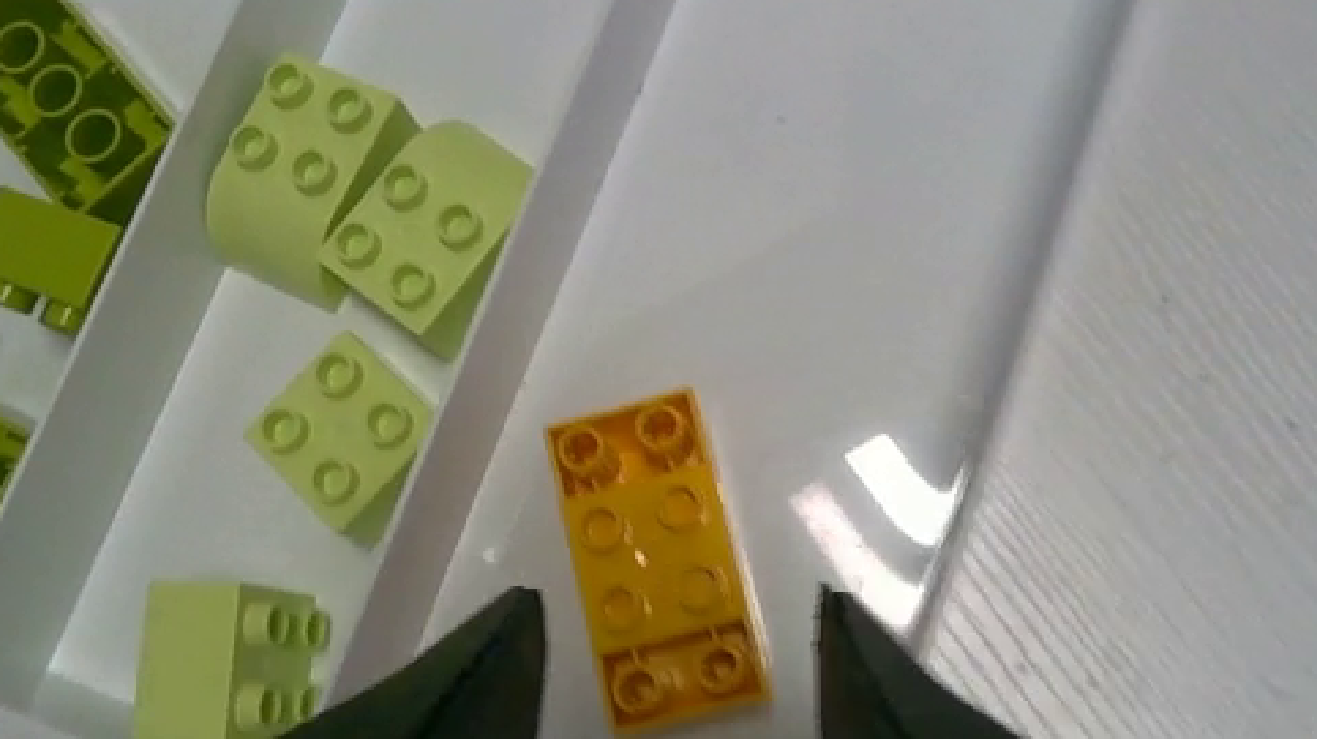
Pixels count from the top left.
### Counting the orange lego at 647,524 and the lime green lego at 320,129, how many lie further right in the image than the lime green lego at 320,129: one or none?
one

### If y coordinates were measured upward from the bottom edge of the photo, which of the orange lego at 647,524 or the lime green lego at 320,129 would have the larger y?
the lime green lego

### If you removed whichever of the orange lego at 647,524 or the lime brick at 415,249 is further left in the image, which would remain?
the orange lego

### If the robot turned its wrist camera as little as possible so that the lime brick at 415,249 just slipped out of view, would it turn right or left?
right

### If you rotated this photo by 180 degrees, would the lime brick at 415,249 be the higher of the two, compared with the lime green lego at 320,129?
yes

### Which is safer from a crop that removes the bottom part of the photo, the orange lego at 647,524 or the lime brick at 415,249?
the lime brick

